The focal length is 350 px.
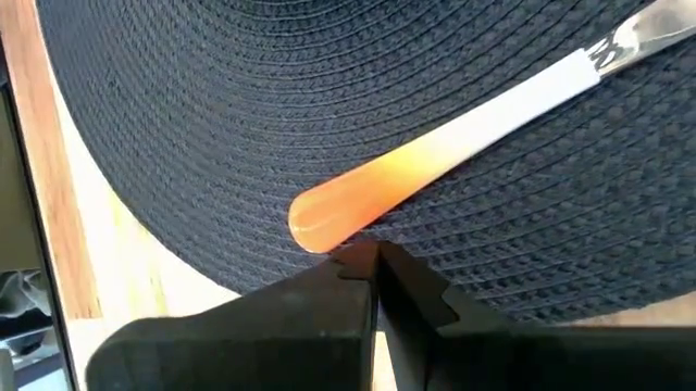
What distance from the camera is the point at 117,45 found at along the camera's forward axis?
6.91 inches

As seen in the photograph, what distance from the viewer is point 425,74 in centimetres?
10.6

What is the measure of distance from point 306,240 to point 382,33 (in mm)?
74

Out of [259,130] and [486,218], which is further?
[259,130]

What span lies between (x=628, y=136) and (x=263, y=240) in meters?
0.121

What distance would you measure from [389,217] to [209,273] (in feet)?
0.304

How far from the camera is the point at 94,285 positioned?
21.3 cm

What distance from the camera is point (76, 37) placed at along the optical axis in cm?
19.4

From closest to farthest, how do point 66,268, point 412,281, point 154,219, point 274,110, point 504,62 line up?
point 412,281
point 504,62
point 274,110
point 154,219
point 66,268

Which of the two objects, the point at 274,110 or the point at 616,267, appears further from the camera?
the point at 274,110

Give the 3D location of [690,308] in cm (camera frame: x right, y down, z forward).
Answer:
(8.1, 2.7, 8.2)

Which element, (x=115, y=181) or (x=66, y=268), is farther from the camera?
(x=66, y=268)

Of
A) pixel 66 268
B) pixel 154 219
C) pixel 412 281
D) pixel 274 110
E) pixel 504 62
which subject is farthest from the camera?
pixel 66 268

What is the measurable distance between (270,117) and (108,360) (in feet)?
0.361

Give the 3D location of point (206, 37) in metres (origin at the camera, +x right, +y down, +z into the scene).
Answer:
(-0.059, -0.066, 0.146)

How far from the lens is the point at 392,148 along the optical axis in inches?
4.44

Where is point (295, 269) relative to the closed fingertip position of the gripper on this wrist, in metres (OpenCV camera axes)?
(-0.030, 0.010, 0.026)

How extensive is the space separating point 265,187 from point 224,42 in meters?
0.061

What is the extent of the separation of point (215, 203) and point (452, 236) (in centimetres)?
10.1

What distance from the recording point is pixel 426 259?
4.37 inches

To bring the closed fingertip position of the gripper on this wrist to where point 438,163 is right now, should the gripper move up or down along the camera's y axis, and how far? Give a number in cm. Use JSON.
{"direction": "up", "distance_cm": 2.8}

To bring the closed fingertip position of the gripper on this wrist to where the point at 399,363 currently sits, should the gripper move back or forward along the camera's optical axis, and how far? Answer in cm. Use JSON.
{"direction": "back", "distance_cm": 2.8}

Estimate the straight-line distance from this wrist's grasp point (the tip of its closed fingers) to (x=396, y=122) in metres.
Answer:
0.042

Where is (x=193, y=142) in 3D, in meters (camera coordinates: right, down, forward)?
(-0.068, -0.024, 0.156)

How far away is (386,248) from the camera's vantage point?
0.318ft

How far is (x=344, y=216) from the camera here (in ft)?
0.394

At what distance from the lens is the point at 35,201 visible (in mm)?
239
